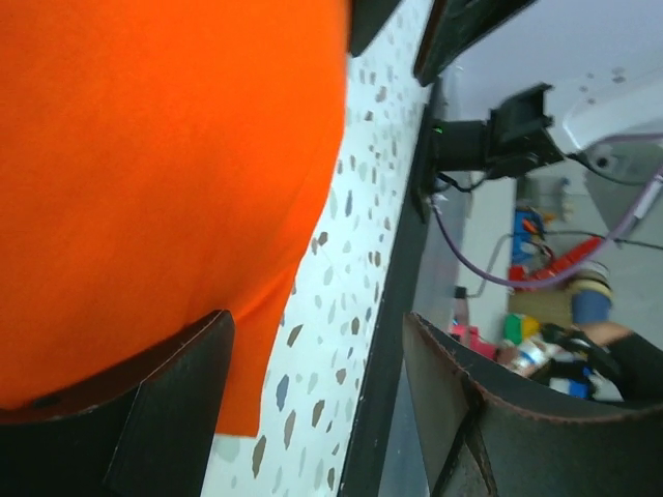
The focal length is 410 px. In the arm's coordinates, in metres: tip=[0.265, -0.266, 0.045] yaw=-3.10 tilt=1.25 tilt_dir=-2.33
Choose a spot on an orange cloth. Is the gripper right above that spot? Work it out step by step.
Orange cloth: pixel (125, 237)
Going straight down, the gripper lands at: (248, 309)
Gap right in the picture ≈ -0.059 m
Gap up in the picture ≈ 0.033 m
Picture right, in the arm's axes = (cos(yaw), sin(yaw)) = (cos(-3.10), sin(-3.10)) = (-0.999, -0.042)
Picture up, in the arm's axes = (-sin(yaw), cos(yaw)) = (0.042, -0.999)
Move = gap right * picture right + gap up * picture up = -0.059 * (-0.999, -0.042) + 0.033 * (0.042, -0.999) = (0.060, -0.030) m
Goal = tip + move = (0.265, -0.266) + (0.060, -0.030) = (0.325, -0.296) m
Length of the move = sqrt(0.060^2 + (-0.030)^2) = 0.067 m
Lined up (within 0.02 m)? 0.067 >= 0.02, so no
